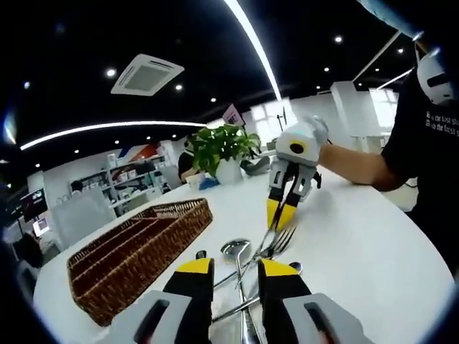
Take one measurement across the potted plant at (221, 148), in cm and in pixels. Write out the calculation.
True size ≈ 26.5 cm
Edge pixels: (208, 172), (235, 125)
Size in pixels = sqrt((235 - 208)^2 + (172 - 125)^2) = 54 px
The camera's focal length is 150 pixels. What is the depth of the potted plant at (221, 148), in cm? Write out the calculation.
Depth = focal length * true size / size in pixels = 150 * 26.5 / 54 = 73.6 cm
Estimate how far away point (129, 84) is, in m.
1.485
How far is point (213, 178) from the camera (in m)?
0.863
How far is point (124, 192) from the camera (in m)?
2.672
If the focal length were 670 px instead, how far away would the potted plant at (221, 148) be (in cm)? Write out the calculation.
Depth = focal length * true size / size in pixels = 670 * 26.5 / 54 = 328.8 cm
